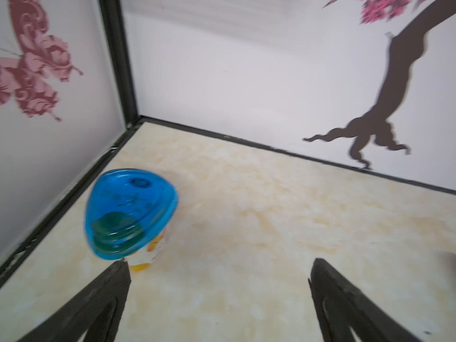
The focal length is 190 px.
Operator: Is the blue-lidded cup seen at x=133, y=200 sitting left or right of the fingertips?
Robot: Left
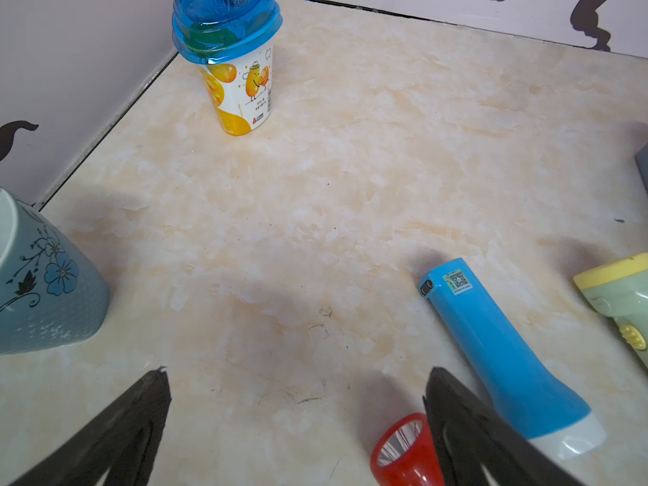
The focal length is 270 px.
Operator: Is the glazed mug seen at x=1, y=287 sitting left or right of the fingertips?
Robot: Left
